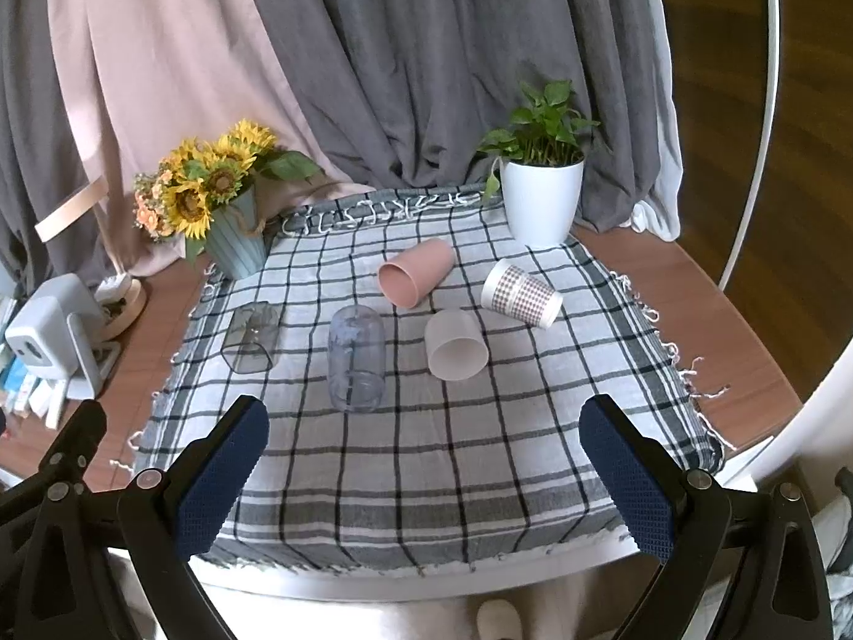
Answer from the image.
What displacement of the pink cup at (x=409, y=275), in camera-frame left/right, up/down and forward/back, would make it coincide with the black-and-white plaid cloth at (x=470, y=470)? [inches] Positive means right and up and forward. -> (2.6, -7.8, -6.2)
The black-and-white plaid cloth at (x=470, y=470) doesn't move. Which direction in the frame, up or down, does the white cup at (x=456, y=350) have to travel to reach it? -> down
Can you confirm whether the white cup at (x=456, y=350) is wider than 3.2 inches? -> no
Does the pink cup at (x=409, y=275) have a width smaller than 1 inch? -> no
